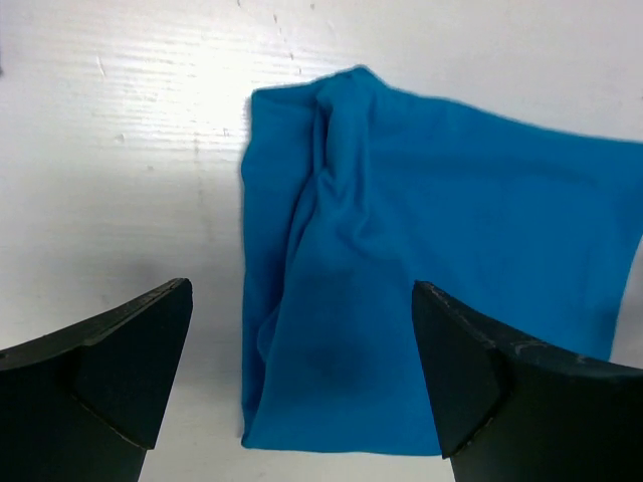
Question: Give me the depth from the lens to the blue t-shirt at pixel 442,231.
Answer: around 21.6 cm

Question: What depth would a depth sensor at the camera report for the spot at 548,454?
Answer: around 6.5 cm

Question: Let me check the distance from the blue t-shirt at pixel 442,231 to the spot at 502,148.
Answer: around 5.7 cm

